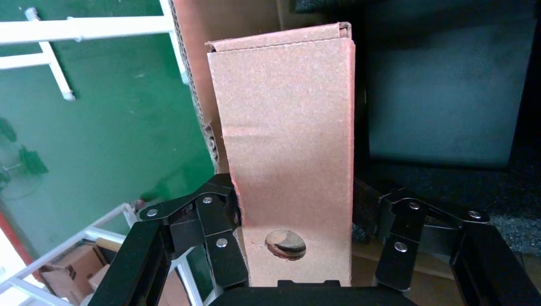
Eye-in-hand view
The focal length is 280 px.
camera to the point at column 71, row 291 distance pls
Measure in metres.
1.35 meters
How far from the camera would you say the point at column 34, row 269 is? Measure in metres.
1.33 meters
From the camera, how far is the point at column 49, row 259? Measure in metres.
1.38 meters
What's the straight distance from the point at column 44, row 278 over to the point at column 49, row 259? Measure in metres.
0.09 meters
how far is it the point at column 71, row 291 to the point at column 34, row 269
Measure in metres.
0.20 meters
Estimate the camera's range to the point at column 44, row 278. Measure in metres.
1.37 meters
